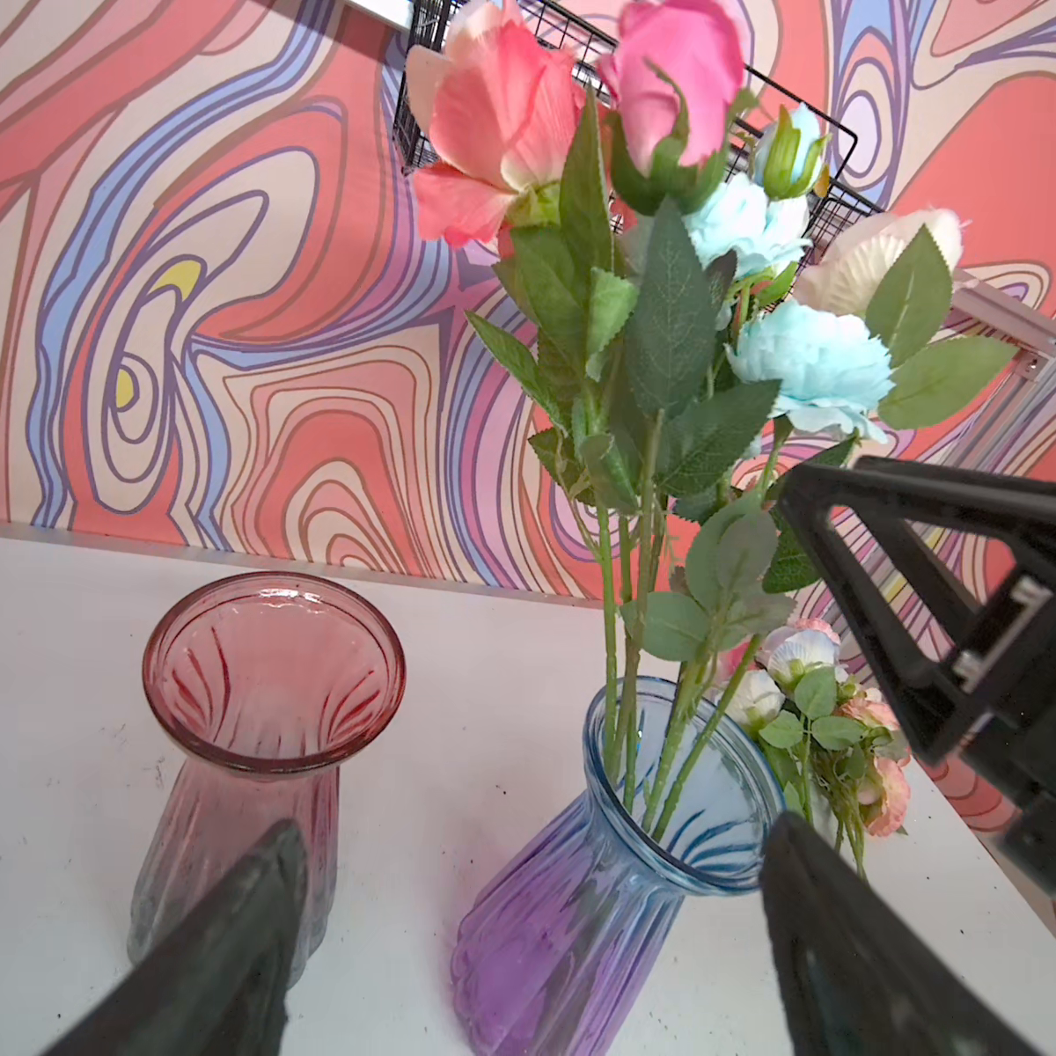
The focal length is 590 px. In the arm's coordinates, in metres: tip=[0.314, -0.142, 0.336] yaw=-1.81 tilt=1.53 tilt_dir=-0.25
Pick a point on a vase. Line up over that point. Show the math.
Vase: at (568, 921)
Where the gripper would land: below the picture
Gap right in the picture: about 0.100 m
Gap up in the picture: about 0.106 m
Picture right, in the arm's axes = (cos(yaw), sin(yaw)) = (cos(-1.81), sin(-1.81)) = (-0.237, -0.972)
Picture up, in the arm's axes = (-sin(yaw), cos(yaw)) = (0.972, -0.237)
Move = gap right * picture right + gap up * picture up = 0.100 * (-0.237, -0.972) + 0.106 * (0.972, -0.237) = (0.079, -0.122) m
Goal = tip + move = (0.314, -0.142) + (0.079, -0.122) = (0.393, -0.264) m
Length of the move = sqrt(0.079^2 + (-0.122)^2) = 0.145 m
Lined up before moving (within 0.02 m)? 0.145 >= 0.02, so no
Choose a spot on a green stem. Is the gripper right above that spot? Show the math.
Green stem: at (715, 728)
Where the gripper would land: below the picture
Gap right in the picture: about 0.134 m
Gap up in the picture: about 0.145 m
Picture right, in the arm's axes = (cos(yaw), sin(yaw)) = (cos(-1.81), sin(-1.81)) = (-0.237, -0.972)
Picture up, in the arm's axes = (-sin(yaw), cos(yaw)) = (0.972, -0.237)
Move = gap right * picture right + gap up * picture up = 0.134 * (-0.237, -0.972) + 0.145 * (0.972, -0.237) = (0.109, -0.165) m
Goal = tip + move = (0.314, -0.142) + (0.109, -0.165) = (0.423, -0.307) m
Length of the move = sqrt(0.109^2 + (-0.165)^2) = 0.198 m
Lined up (within 0.02 m)? 0.198 >= 0.02, so no
